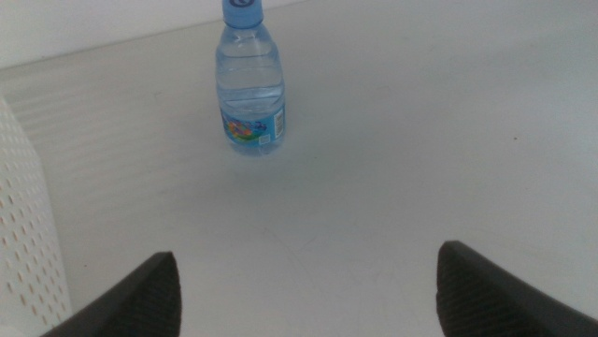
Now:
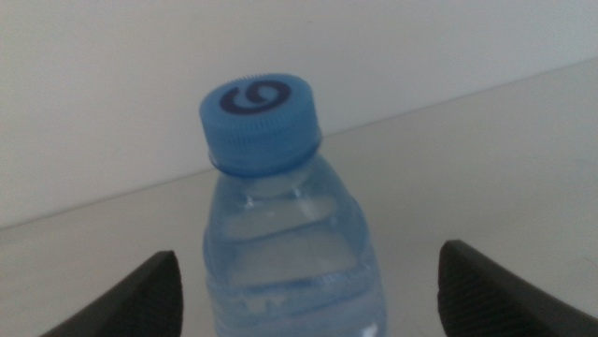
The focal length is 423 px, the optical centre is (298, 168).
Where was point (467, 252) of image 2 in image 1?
on the gripper
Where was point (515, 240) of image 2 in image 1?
[360, 80]
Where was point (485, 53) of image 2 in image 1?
out of view
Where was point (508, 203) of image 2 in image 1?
[363, 61]
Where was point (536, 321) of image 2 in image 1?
on the gripper
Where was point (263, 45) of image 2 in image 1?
out of view
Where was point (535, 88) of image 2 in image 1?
out of view
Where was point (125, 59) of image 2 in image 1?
out of view
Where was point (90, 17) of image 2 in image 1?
out of view
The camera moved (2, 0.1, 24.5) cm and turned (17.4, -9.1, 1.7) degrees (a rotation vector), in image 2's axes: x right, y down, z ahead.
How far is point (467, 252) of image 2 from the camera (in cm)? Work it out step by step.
In image 1: it moves with the camera, so can't triangulate
Estimated depth ≈ 10.7 cm
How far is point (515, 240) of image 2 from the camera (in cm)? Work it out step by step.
In image 1: (360, 80)
Lens distortion: small
Corrected for the turn = (360, 80) rotated by (-17.4, 9.1, -1.7) degrees = (429, 206)
Disparity in x = 429 - 515 = -86 px
Pixels from centre = 429 - 298 = 131 px
Depth = (focal length × move right - pixels from centre × move ahead) / disparity = (423 × 2 - 131 × 24.5) / (-86) = (846 - 3209.5) / (-86) = -2363.5 / (-86) = 27.5 cm
